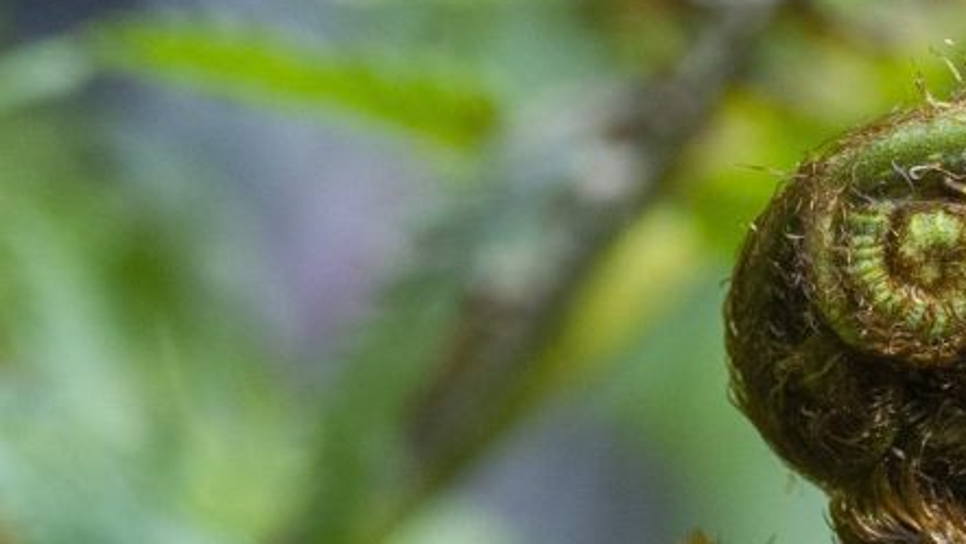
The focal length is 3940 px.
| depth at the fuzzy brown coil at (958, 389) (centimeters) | 29.2 |
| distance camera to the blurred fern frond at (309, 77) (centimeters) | 47.1 |
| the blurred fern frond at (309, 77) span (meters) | 0.049 |
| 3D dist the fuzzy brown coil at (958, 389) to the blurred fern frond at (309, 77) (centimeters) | 19.9 |
